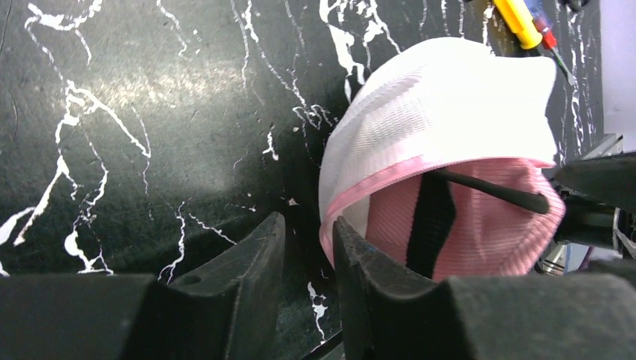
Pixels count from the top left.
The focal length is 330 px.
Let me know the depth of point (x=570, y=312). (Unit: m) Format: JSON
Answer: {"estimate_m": 0.03}
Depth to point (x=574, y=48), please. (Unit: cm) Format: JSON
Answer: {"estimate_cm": 44}
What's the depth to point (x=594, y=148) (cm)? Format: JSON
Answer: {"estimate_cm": 50}
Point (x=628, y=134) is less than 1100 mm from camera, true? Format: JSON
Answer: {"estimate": true}
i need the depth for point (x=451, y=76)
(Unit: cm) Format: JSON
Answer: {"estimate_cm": 13}
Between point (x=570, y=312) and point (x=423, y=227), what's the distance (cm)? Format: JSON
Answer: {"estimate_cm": 10}
